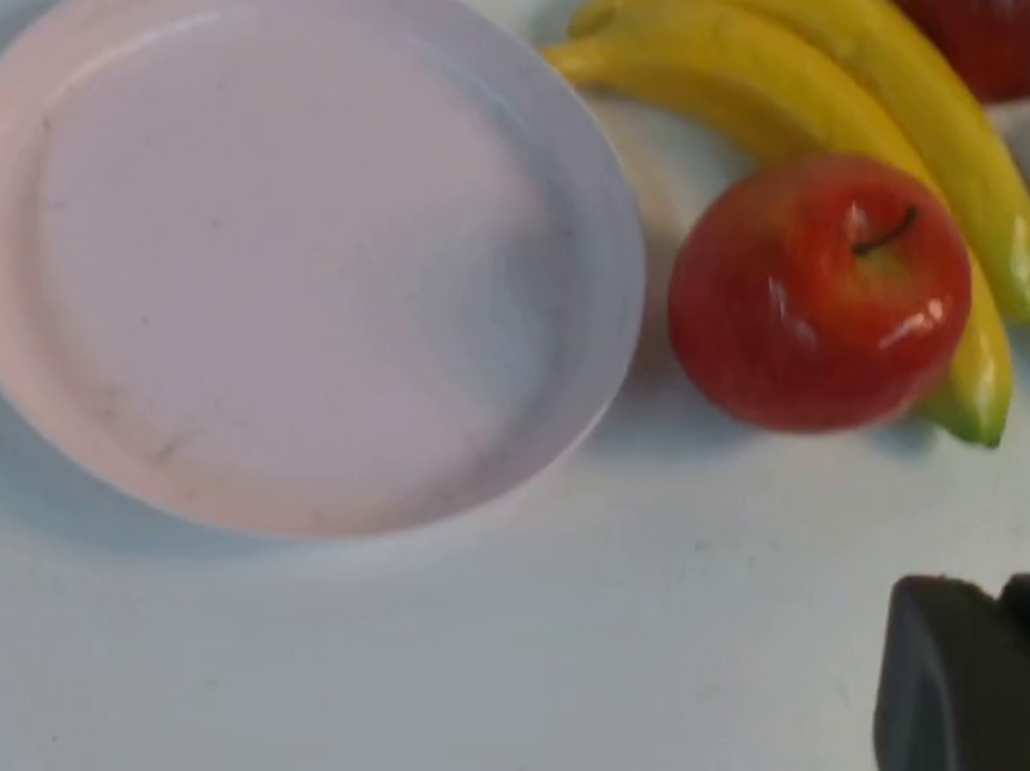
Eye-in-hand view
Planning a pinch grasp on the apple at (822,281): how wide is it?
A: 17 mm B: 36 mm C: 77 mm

C: 77 mm

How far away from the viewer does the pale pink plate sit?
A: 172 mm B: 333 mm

B: 333 mm

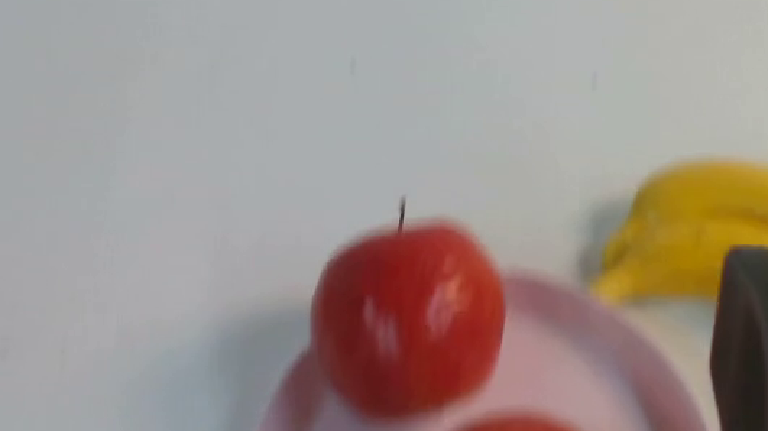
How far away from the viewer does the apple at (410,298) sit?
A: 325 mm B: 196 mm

A: 325 mm

